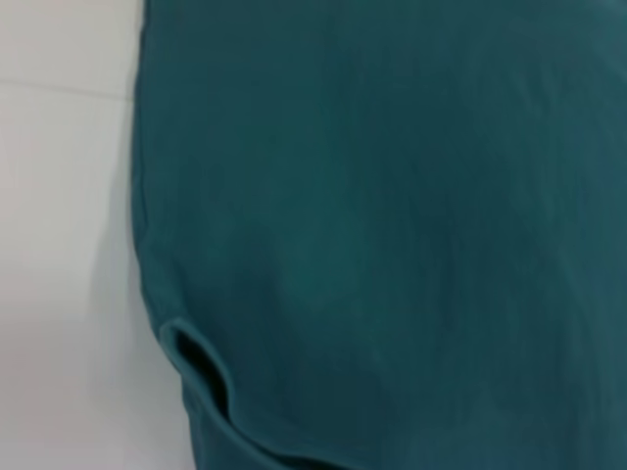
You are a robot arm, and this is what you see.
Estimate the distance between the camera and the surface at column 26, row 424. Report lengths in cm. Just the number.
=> 24.2
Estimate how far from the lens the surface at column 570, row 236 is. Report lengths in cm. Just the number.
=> 39.4
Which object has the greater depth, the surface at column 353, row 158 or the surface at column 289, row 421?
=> surface at column 353, row 158
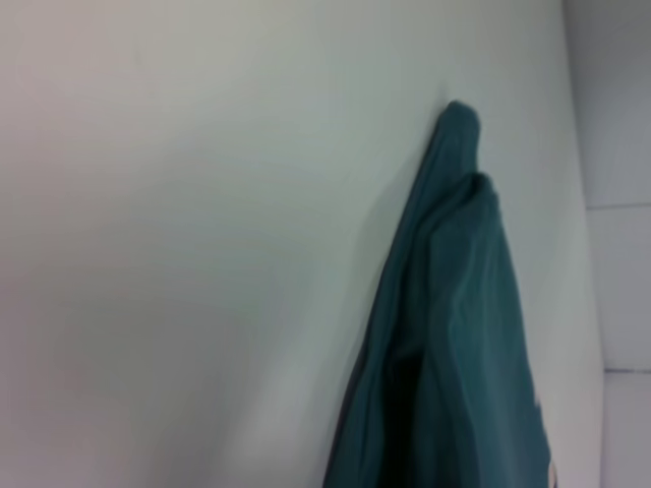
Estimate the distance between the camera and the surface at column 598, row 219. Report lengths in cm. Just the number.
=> 99.0
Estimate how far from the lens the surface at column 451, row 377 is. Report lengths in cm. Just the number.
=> 20.1
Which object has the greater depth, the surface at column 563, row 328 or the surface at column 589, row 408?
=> surface at column 589, row 408
